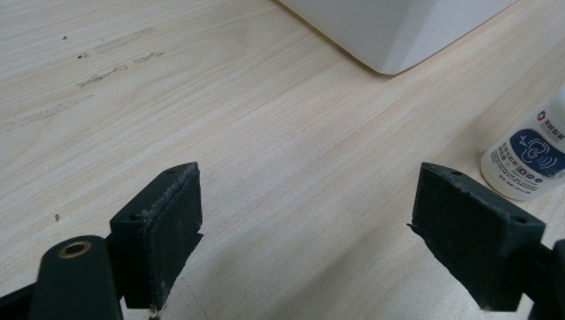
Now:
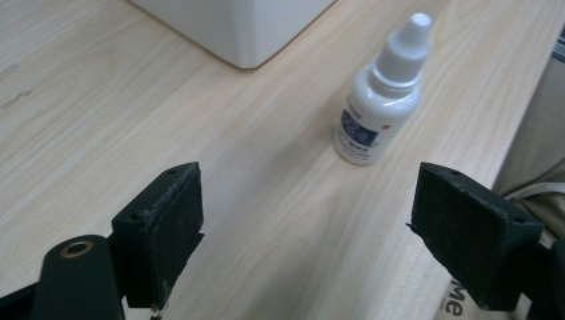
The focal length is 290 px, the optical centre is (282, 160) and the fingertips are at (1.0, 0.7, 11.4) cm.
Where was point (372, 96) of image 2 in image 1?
out of view
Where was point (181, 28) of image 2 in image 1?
[319, 24]
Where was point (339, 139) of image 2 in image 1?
[497, 163]
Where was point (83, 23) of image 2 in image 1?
[219, 3]
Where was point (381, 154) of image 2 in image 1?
[549, 190]
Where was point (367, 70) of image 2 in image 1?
out of view
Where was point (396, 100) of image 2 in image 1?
out of view
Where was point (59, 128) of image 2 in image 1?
[185, 92]
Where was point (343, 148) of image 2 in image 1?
[500, 175]
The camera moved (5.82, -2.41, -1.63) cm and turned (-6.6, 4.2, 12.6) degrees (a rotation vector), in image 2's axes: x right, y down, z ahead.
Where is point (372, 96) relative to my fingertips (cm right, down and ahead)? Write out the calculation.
In image 1: out of view, so can't triangulate
Depth by eye ≈ 12.3 cm
Right of the camera = (x - centre x) · depth / focal length = (372 - 282) · 12.3 / 290 = 3.8 cm
Down from the camera = (y - centre y) · depth / focal length = (96 - 160) · 12.3 / 290 = -2.7 cm
From the fingertips = (right, down, depth) - fingertips = (3.8, -2.7, 12.3) - (1.0, 0.7, 11.4) = (2.8, -3.4, 0.9) cm
Would the fingertips close on that exact spot? no
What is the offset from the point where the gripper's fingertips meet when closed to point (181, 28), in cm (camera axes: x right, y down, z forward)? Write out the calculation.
In image 1: (319, 24)
Lens distortion: small
Corrected for the turn = (319, 24) rotated by (6.6, -4.2, -12.6) degrees = (263, -21)
Parallax in x = 263 - 181 = 82 px
Pixels from centre = 263 - 282 = -19 px
Depth = (focal length · move right - pixels from centre · move ahead) / parallax = (290 · 5.82 - (-19) · (-1.63)) / 82 = (1687.8 - 30.97) / 82 = 1656.83 / 82 = 20.2 cm
Right of the camera = (x - centre x) · depth / focal length = (181 - 282) · 20.2 / 290 = -7.0 cm
Down from the camera = (y - centre y) · depth / focal length = (28 - 160) · 20.2 / 290 = -9.2 cm
From the fingertips = (right, down, depth) - fingertips = (-7.0, -9.2, 20.2) - (1.0, 0.7, 11.4) = (-8.0, -9.9, 8.8) cm
Would the fingertips close on that exact spot? no
